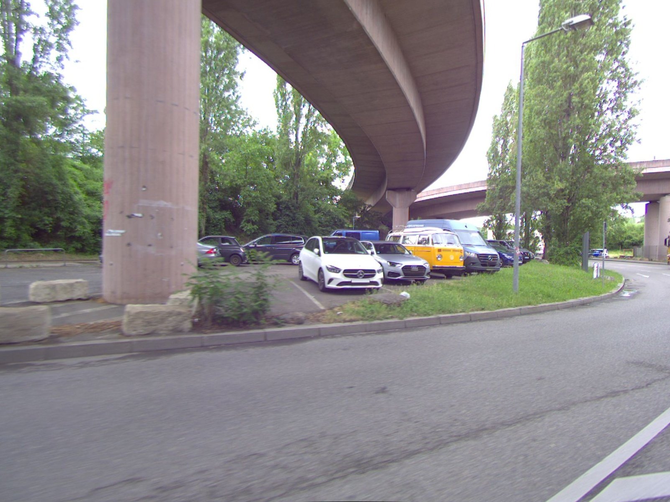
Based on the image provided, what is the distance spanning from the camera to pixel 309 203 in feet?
141

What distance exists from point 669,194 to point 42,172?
70256mm

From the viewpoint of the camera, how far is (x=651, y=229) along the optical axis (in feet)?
197

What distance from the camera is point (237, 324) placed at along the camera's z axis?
7627 mm

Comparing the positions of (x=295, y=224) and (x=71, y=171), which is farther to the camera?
(x=295, y=224)

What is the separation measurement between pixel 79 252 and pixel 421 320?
2088cm

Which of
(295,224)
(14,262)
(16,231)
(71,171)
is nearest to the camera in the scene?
(14,262)

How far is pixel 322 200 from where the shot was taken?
4866 centimetres

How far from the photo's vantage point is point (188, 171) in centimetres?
978

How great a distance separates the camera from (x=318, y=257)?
39.6 feet

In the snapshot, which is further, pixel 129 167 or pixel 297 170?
pixel 297 170

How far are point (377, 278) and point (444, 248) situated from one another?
556cm

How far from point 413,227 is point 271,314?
34.9 ft

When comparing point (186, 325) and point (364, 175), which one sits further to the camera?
point (364, 175)

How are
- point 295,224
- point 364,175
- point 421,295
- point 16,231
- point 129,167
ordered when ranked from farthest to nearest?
point 364,175, point 295,224, point 16,231, point 421,295, point 129,167

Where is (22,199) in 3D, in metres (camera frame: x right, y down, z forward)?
(-17.08, -2.71, 23.60)

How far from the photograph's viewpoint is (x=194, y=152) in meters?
10.1

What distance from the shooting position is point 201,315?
7.40 meters

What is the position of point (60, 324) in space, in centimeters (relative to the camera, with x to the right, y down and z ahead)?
(-452, 116, 706)

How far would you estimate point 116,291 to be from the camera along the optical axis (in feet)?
29.8

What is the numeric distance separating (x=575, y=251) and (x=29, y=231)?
38655mm

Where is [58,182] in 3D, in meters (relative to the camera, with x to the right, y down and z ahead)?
(-14.54, -3.48, 22.67)

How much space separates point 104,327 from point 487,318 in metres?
8.00
